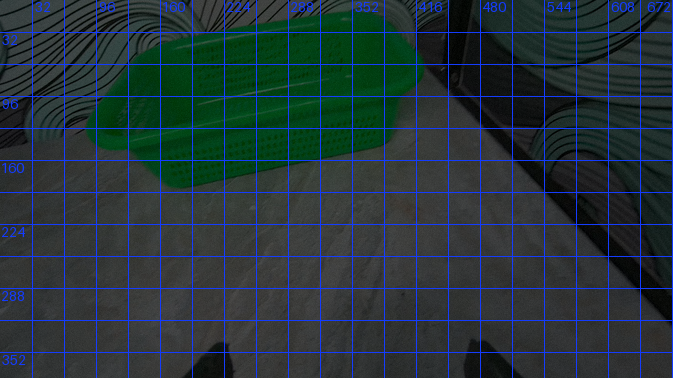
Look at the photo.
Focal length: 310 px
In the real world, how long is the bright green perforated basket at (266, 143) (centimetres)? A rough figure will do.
That's around 36 centimetres.
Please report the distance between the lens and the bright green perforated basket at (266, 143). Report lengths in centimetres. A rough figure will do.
That's 35 centimetres.
